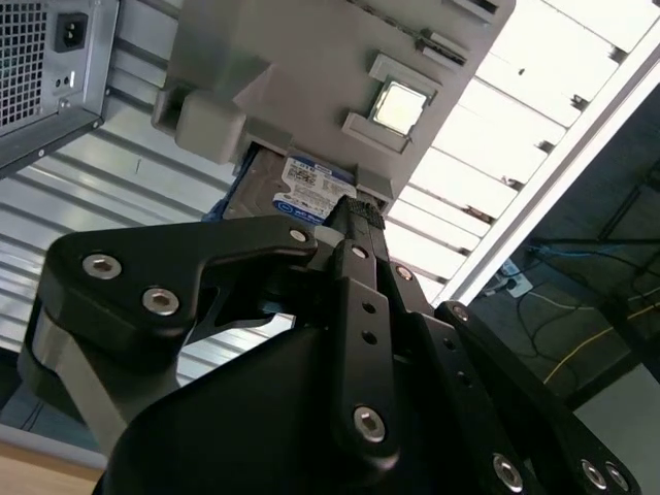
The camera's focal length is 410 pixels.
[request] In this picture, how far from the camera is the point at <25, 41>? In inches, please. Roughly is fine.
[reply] The depth is 9 inches.
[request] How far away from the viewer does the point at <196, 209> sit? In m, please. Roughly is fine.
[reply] It's 0.39 metres away.
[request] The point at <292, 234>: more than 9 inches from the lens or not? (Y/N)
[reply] N.
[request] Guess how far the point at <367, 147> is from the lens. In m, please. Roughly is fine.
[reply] Close to 0.34 metres.
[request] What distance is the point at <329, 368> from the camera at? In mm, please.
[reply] Somewhere near 78 millimetres.
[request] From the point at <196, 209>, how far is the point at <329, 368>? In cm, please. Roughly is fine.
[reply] Just about 35 centimetres.
